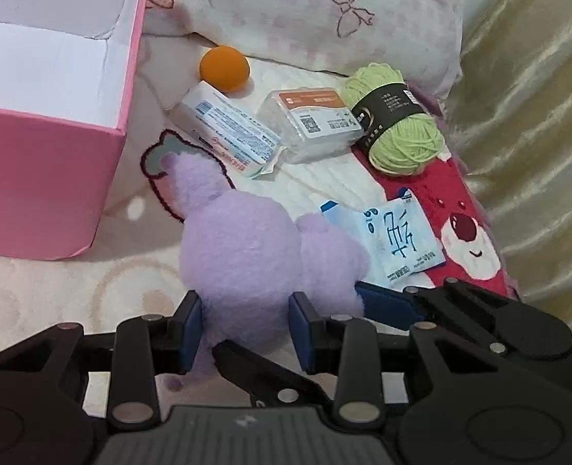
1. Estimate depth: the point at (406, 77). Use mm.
463 millimetres.
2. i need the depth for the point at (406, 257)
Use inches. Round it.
12 inches.
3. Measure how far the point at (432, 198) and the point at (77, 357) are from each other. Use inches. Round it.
15 inches.
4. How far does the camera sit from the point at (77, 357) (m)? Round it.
0.08 metres.
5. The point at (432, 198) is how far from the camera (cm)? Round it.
39 centimetres.
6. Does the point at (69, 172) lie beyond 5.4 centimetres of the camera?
Yes.
